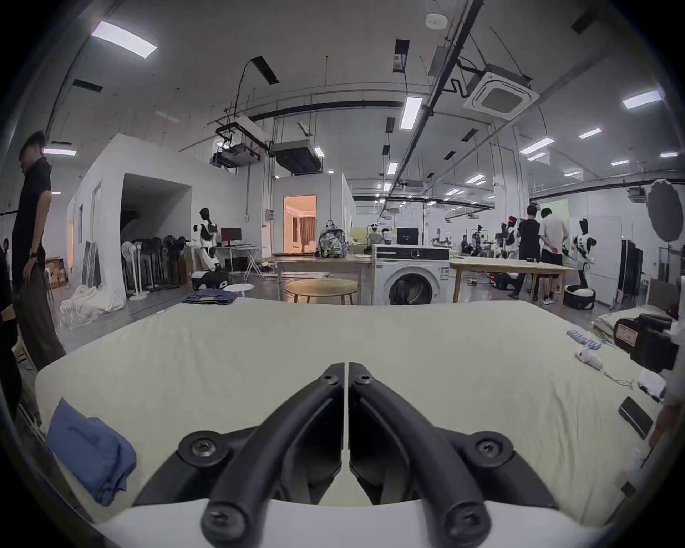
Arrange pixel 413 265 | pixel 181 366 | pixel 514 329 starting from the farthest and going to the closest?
pixel 413 265 → pixel 514 329 → pixel 181 366

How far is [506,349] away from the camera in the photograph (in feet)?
1.61

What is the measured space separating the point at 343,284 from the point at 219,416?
1713 millimetres

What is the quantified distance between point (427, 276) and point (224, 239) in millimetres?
5032

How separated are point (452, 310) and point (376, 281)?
27.17 inches

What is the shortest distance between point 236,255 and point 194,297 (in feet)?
16.26

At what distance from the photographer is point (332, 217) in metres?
6.27

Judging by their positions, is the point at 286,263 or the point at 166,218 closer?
the point at 286,263

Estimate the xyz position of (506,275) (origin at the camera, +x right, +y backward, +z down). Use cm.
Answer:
(330.9, -324.0, 2.9)

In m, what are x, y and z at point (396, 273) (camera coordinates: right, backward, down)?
(0.395, -1.473, -0.008)

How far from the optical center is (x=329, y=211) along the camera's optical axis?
245.63 inches

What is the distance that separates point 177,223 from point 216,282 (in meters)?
2.39

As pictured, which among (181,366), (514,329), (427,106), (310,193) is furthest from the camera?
(310,193)

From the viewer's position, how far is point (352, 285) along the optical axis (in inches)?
76.76

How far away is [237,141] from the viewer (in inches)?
173.70

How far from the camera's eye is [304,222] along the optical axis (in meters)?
6.72

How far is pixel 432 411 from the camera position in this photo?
0.32 metres

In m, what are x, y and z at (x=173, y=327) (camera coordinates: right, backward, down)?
(-0.641, -0.576, 0.201)

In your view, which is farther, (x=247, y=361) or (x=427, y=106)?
(x=427, y=106)

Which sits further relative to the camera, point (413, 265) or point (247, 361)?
point (413, 265)

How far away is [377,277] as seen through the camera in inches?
58.88

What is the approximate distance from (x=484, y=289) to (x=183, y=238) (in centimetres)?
637.7

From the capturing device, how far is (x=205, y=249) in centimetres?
318.1
